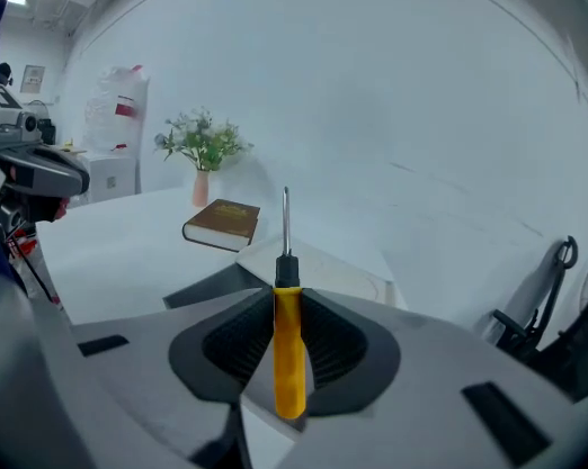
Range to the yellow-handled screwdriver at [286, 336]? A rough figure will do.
about 11 cm

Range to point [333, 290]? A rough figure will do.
about 25 cm

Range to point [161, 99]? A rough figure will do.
about 55 cm

